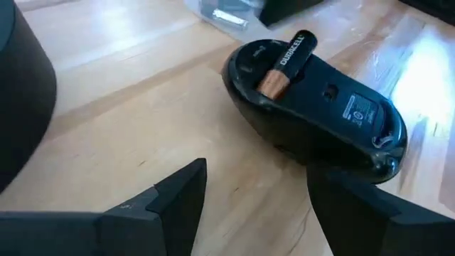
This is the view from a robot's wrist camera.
Can the camera see the battery right now? Write 1 for yes and 0 for no.

1

